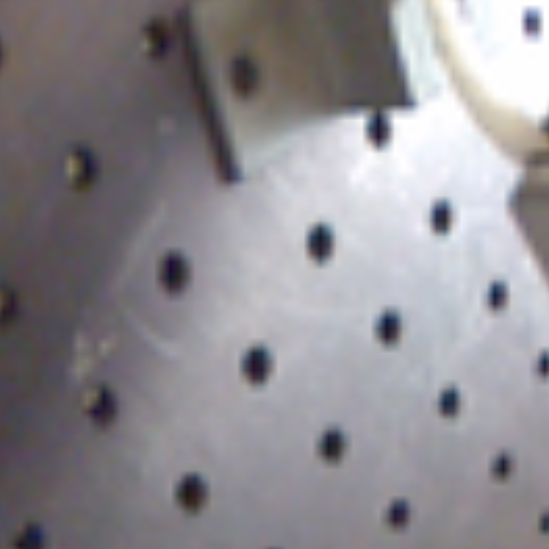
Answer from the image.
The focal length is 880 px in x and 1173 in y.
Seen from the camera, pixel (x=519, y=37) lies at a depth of 21.7 cm.
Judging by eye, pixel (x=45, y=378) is 16.2 cm from the camera.
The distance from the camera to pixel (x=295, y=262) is 18.7 cm.
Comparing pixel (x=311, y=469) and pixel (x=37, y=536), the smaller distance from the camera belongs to pixel (x=37, y=536).
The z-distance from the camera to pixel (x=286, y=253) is 18.6 cm.
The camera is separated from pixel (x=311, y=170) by 18.8 cm.
